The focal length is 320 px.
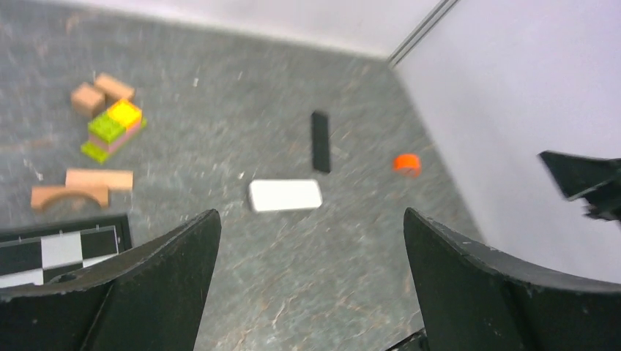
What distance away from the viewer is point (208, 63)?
624 millimetres

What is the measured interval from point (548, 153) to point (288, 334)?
17.63 inches

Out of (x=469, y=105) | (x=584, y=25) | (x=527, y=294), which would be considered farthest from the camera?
(x=469, y=105)

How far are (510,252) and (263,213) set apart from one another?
0.658m

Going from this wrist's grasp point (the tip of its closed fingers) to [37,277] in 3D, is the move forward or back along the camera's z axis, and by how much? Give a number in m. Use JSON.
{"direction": "forward", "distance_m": 0.190}

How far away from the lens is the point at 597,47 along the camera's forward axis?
63.7 cm

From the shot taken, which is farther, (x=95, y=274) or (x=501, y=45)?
(x=501, y=45)

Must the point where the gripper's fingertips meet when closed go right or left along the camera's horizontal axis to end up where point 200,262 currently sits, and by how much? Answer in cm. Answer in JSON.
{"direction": "left", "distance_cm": 4.2}

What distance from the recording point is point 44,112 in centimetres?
43.6

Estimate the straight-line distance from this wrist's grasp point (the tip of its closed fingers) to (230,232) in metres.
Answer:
0.371

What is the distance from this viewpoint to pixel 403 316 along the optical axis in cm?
58.0

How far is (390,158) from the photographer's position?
776 millimetres

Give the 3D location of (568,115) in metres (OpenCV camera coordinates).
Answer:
(0.553, -0.134, 0.684)

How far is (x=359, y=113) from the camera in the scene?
793 millimetres

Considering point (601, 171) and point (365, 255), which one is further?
point (365, 255)

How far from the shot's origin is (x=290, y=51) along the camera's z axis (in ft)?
2.523

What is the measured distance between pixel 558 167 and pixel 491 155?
43.3 cm

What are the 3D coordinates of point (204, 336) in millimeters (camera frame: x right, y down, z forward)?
(-145, 209, 410)

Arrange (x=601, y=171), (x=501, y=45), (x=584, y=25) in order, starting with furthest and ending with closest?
(x=501, y=45), (x=584, y=25), (x=601, y=171)

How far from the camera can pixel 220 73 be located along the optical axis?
0.627 m

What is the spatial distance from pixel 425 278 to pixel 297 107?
2.002 feet

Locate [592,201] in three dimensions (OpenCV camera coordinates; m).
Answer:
(0.351, 0.032, 0.398)

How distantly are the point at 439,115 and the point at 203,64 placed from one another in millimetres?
667

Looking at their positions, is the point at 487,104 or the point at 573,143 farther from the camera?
the point at 487,104

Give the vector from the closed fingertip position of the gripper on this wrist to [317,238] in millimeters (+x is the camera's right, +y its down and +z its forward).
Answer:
(5, 92, 415)

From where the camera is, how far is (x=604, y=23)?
0.626 metres

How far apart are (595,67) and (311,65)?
0.604 m
